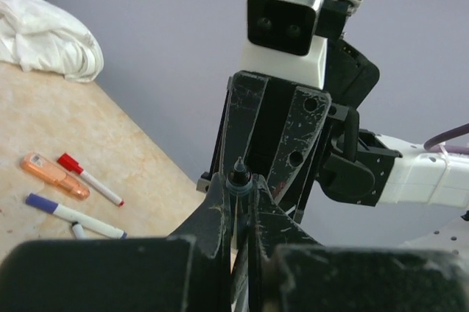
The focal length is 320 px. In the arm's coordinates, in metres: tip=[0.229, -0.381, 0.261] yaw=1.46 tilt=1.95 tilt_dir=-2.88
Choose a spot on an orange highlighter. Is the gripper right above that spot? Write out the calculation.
Orange highlighter: pixel (37, 165)
Where the gripper would land: below the image
Gap right in the image ≈ -0.121 m
Gap up in the image ≈ 0.208 m
Image right, in the arm's axes = (cos(yaw), sin(yaw)) = (cos(1.46), sin(1.46)) = (0.111, 0.994)
Image up, in the arm's axes = (-sin(yaw), cos(yaw)) = (-0.994, 0.111)
Move = gap right × image right + gap up × image up = -0.121 × (0.111, 0.994) + 0.208 × (-0.994, 0.111) = (-0.220, -0.097) m
New position = tip + move = (0.229, -0.381) + (-0.220, -0.097) = (0.009, -0.478) m
Distance to move = √((-0.220)² + (-0.097)²) = 0.240 m
Lined up (within 0.02 m)? 0.240 ≥ 0.02, so no
